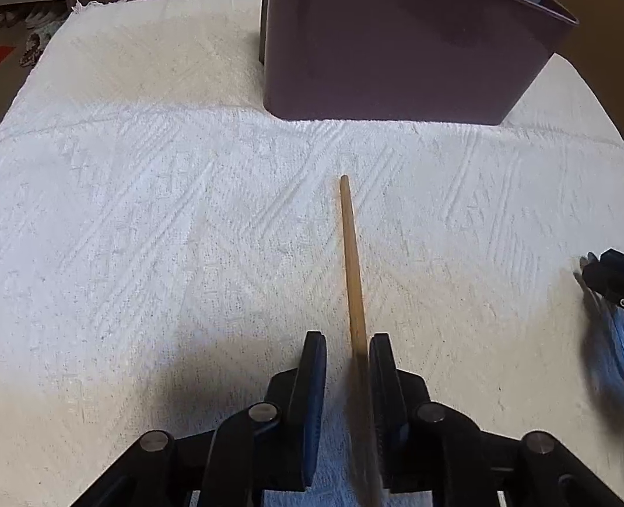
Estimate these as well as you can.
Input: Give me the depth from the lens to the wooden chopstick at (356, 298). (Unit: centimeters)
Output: 16 centimeters
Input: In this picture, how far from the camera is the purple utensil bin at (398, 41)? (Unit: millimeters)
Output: 156 millimeters
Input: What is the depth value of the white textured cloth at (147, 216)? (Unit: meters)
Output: 0.16 meters
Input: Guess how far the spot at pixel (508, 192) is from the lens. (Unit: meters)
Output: 0.20 meters
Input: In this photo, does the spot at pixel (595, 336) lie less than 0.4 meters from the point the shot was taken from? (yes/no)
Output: yes
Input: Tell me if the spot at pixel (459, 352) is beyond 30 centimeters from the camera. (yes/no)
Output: no
